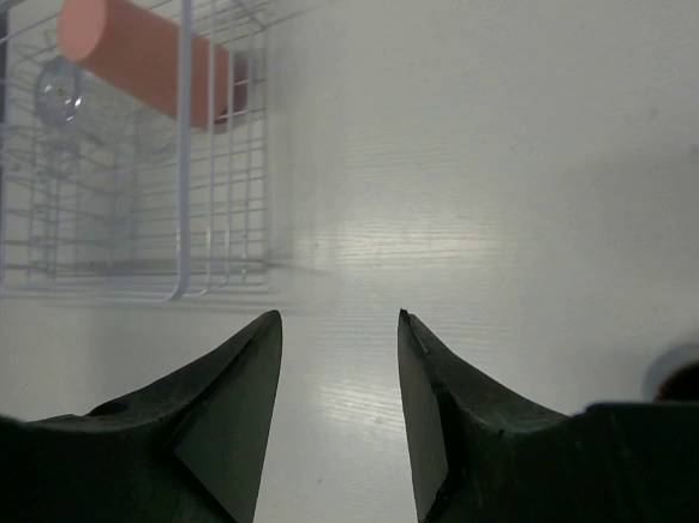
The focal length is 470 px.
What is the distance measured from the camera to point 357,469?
0.40m

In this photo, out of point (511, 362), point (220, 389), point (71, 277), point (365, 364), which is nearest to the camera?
point (220, 389)

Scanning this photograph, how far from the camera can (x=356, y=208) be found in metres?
0.41

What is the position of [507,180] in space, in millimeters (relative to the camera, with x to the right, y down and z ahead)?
(117, -60, 348)

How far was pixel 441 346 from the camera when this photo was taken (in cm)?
11.0

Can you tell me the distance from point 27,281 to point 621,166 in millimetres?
735

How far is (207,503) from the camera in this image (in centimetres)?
7.9

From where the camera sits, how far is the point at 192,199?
20.53 inches

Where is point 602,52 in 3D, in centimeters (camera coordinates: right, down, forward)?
(17.3, -14.4, 31.9)

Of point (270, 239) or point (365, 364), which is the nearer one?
point (365, 364)

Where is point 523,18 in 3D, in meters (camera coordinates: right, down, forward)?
(0.129, -0.181, 0.348)

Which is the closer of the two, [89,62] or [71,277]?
[89,62]

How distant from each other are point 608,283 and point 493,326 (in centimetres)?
8.3

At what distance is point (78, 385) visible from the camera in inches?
24.48

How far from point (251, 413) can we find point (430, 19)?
1.224ft

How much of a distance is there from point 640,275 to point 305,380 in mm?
283

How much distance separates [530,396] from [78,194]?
611 mm

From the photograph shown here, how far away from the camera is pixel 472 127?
0.36 meters

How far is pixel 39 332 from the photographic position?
26.78 inches

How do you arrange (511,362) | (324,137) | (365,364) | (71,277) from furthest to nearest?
(71,277) > (324,137) > (365,364) > (511,362)

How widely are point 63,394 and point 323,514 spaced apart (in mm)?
434

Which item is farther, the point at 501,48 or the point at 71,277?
the point at 71,277

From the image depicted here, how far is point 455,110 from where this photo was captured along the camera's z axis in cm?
37.2
